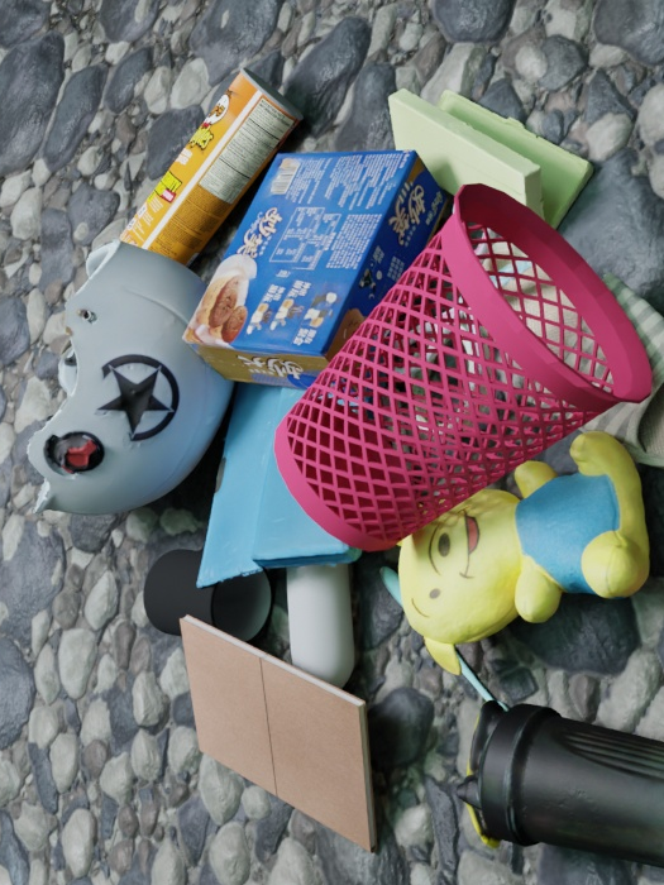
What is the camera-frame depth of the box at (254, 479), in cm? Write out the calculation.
Edge pixels: (252, 383), (252, 574)
Real size parallel to the image plane: about 16.2 cm
Apparent size = 574 - 383 = 191 px
Focal length: about 1160 px
Distance from the camera = focal length * real size / apparent size = 1160 * 16.2 / 191 = 98.4 cm
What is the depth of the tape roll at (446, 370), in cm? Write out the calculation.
Edge pixels: (465, 313), (465, 443)
Real size parallel to the image plane: about 10.7 cm
Apparent size = 443 - 313 = 130 px
Distance from the camera = focal length * real size / apparent size = 1160 * 10.7 / 130 = 95.5 cm
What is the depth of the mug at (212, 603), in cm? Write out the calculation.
Edge pixels: (142, 594), (272, 594)
Real size parallel to the image plane: about 11.6 cm
Apparent size = 272 - 142 = 130 px
Distance from the camera = focal length * real size / apparent size = 1160 * 11.6 / 130 = 103.5 cm
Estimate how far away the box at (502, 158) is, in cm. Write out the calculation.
Edge pixels: (388, 102), (581, 191)
Real size parallel to the image plane: about 18.0 cm
Apparent size = sqrt((581 - 388)^2 + (191 - 102)^2) = 213 px
Distance from the camera = focal length * real size / apparent size = 1160 * 18.0 / 213 = 98.0 cm
